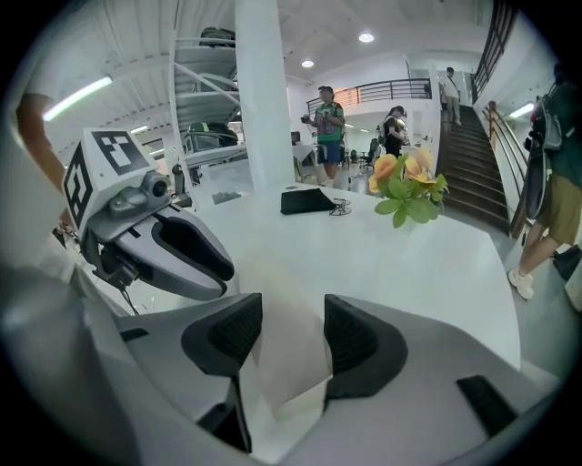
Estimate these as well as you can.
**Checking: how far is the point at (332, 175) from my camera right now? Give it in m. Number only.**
2.102

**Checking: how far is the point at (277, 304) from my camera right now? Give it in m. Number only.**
0.139

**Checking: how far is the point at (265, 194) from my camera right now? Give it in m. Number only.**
0.562

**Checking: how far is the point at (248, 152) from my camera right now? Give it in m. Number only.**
0.872

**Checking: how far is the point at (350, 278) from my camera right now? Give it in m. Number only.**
0.157

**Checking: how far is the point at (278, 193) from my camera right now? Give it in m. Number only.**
0.546

